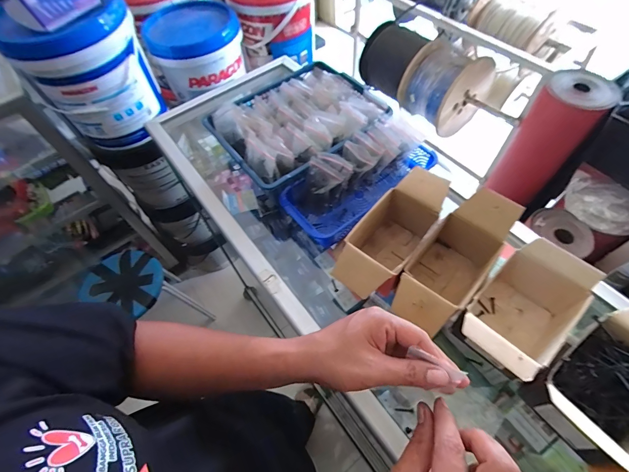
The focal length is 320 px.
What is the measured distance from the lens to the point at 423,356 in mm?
286

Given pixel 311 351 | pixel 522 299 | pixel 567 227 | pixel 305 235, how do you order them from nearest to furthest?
pixel 311 351 → pixel 522 299 → pixel 305 235 → pixel 567 227

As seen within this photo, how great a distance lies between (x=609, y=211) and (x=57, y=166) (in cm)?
208.0

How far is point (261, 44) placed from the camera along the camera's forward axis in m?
1.107

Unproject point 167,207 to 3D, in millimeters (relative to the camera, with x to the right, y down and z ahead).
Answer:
(-568, -110, 1226)

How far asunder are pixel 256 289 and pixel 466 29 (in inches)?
61.21

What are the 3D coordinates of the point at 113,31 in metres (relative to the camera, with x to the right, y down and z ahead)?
(-0.462, -0.469, 0.730)

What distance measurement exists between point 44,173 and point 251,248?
121.7 cm

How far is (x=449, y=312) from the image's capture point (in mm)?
382

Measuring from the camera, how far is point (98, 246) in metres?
1.400

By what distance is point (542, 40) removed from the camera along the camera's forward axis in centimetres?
119.1

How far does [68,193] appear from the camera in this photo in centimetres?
141.8

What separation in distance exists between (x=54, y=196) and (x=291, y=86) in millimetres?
1341

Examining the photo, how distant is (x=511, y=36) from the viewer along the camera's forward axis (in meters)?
1.242

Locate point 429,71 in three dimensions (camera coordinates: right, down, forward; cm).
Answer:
(49.2, -70.4, 135.8)

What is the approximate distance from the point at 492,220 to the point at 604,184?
123.9cm

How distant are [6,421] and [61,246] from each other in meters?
1.434

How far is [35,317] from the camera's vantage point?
296mm

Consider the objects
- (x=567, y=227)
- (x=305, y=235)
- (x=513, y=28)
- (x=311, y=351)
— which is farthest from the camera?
(x=513, y=28)

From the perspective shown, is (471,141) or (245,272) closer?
(245,272)

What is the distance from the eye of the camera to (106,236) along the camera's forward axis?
1382mm

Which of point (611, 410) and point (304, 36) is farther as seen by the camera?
point (304, 36)

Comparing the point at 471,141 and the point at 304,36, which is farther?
the point at 471,141
